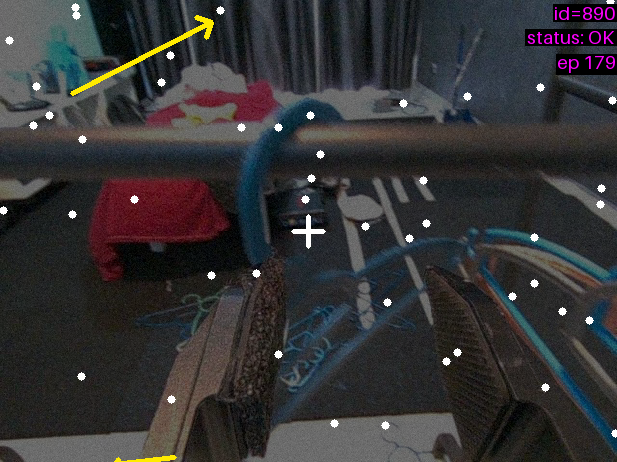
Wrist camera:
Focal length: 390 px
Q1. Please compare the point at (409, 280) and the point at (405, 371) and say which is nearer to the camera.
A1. The point at (405, 371)

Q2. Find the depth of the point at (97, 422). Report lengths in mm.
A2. Roughly 941 millimeters

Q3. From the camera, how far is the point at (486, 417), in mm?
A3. Roughly 74 millimeters

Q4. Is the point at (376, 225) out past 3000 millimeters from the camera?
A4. No

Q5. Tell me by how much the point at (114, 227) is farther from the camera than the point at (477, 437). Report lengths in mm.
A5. Roughly 1172 millimeters

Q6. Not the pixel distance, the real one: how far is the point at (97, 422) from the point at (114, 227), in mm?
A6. Roughly 574 millimeters

